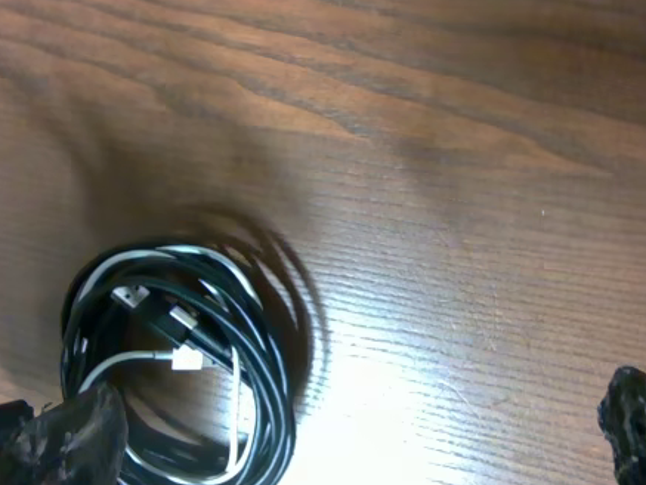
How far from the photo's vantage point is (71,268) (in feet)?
0.838

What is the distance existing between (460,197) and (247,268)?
0.104 metres

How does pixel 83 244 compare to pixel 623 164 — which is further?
pixel 83 244

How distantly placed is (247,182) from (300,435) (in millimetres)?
125

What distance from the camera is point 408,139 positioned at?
0.209 m

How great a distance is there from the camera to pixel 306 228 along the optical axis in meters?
0.224

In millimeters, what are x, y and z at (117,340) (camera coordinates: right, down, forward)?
(-100, 48, 240)

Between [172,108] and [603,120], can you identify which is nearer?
[603,120]

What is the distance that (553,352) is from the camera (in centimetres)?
20.3

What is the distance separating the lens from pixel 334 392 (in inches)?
9.01

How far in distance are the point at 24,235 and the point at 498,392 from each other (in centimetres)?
25.1

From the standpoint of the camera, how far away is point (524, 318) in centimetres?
20.5

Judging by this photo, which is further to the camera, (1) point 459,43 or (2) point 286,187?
(2) point 286,187

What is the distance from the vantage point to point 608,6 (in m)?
0.185

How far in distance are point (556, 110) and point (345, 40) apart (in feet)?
0.312

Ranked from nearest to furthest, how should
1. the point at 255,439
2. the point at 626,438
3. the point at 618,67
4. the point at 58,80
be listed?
the point at 626,438, the point at 618,67, the point at 255,439, the point at 58,80

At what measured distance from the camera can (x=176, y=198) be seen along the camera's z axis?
238 millimetres

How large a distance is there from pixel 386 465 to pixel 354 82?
179 mm

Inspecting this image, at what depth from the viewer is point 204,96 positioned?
22.9 cm

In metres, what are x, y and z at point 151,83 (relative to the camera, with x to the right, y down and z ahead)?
(-0.082, -0.076, 0.235)

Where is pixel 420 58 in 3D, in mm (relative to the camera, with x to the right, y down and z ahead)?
(42, -79, 204)

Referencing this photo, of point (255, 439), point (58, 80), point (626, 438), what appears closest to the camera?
point (626, 438)

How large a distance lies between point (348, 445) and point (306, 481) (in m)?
0.029
